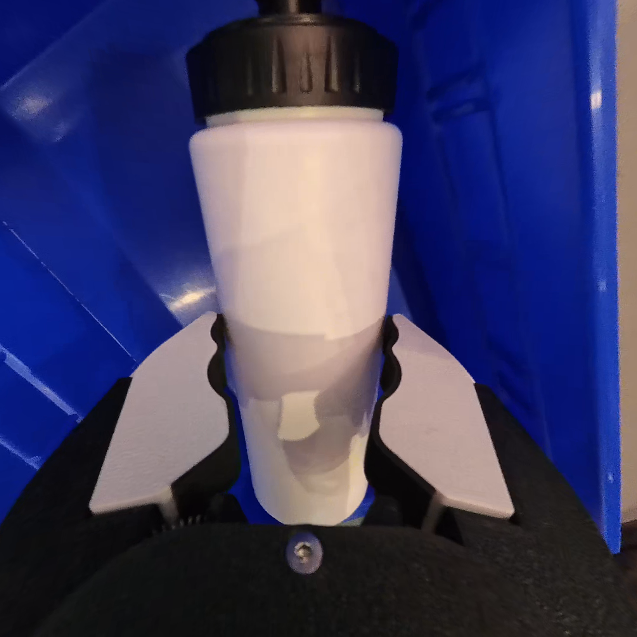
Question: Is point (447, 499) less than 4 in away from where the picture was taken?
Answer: Yep.

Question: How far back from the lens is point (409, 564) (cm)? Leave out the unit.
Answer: 4.7

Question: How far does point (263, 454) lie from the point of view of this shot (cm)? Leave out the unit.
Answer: 13.4

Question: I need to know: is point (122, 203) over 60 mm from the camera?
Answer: Yep.

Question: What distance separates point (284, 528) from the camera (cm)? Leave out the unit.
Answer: 5.1

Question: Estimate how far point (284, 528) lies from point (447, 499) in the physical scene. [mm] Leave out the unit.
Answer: 33

